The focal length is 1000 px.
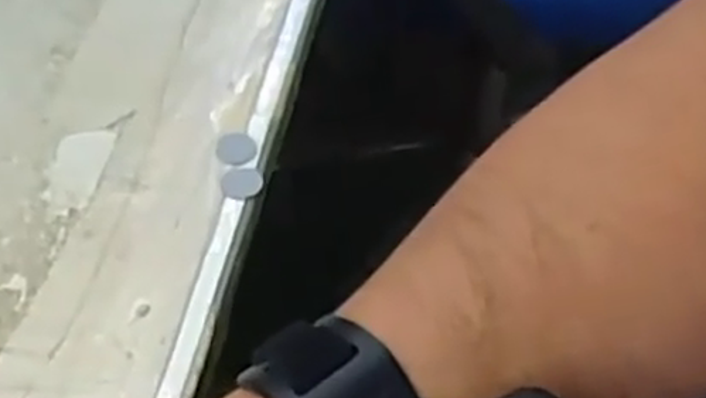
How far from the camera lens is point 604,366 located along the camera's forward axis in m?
0.297

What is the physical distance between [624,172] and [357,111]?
917mm

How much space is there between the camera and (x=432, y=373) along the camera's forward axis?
0.913ft

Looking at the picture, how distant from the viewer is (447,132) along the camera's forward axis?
1.310 metres

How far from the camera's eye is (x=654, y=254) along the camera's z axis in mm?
294

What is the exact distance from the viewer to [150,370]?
362 millimetres

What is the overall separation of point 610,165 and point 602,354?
5.4cm

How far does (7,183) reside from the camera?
1.396 ft

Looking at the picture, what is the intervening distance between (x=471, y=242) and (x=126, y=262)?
16.1 centimetres

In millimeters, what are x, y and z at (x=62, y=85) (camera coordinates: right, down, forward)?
(-141, -55, 473)

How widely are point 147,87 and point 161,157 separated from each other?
4.9 centimetres

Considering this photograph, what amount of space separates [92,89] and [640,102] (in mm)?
264

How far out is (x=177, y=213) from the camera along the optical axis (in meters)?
0.413

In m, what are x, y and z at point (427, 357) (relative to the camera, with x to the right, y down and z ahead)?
(0.020, 0.043, 0.279)

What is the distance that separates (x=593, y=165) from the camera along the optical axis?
29.8cm

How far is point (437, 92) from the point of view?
1.208 meters

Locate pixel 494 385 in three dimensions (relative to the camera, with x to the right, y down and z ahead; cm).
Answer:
(3.8, 5.1, 28.2)
